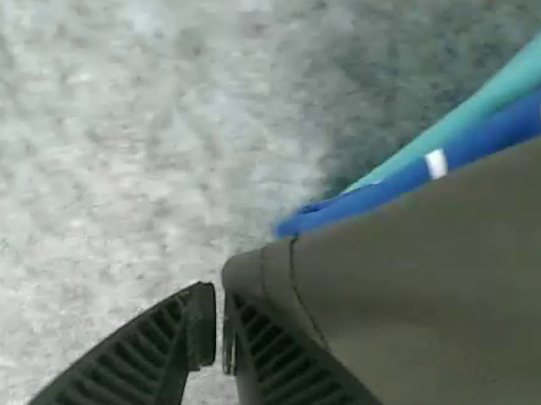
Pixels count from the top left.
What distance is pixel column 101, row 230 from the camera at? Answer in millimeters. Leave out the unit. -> 182
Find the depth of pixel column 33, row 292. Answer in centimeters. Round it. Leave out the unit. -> 19
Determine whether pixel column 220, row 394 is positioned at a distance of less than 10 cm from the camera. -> No.
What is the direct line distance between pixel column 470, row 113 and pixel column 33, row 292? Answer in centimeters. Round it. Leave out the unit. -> 15
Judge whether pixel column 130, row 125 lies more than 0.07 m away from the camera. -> Yes.
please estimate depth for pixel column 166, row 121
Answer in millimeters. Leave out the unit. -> 166
